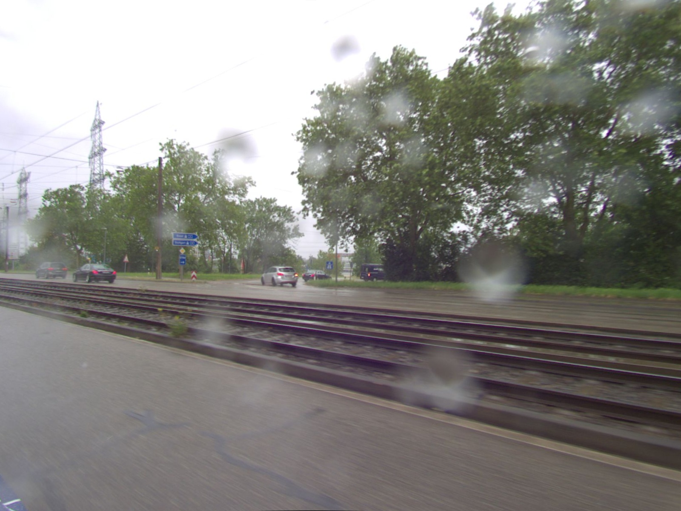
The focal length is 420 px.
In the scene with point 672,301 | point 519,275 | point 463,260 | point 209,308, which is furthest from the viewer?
point 463,260

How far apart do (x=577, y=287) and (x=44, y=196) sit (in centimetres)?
7018

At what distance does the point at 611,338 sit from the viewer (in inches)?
318

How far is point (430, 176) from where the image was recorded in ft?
82.5

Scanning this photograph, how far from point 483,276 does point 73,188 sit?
59614 millimetres

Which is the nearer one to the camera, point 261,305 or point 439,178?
point 261,305

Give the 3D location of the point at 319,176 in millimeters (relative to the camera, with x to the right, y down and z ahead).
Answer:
(-1633, -5941, 32911)

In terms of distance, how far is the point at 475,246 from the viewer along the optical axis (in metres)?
31.3

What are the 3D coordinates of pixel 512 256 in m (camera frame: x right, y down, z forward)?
(11.64, 0.06, 29.74)

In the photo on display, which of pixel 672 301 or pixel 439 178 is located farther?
pixel 439 178

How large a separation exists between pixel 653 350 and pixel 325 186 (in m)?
27.9

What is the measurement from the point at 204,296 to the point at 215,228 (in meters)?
26.6

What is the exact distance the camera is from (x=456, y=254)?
3274 centimetres

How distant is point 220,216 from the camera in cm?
5130

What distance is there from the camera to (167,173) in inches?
1722

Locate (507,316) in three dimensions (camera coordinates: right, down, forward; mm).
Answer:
(4720, 1674, 12382)

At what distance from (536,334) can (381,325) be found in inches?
137

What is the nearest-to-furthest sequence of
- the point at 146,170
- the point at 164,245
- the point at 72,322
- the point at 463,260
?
the point at 72,322, the point at 463,260, the point at 146,170, the point at 164,245

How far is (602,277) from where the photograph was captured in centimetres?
2488

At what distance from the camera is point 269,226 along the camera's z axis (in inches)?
3011

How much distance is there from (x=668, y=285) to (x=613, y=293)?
15.9 ft

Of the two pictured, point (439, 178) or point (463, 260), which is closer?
point (439, 178)

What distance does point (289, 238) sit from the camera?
78155 millimetres
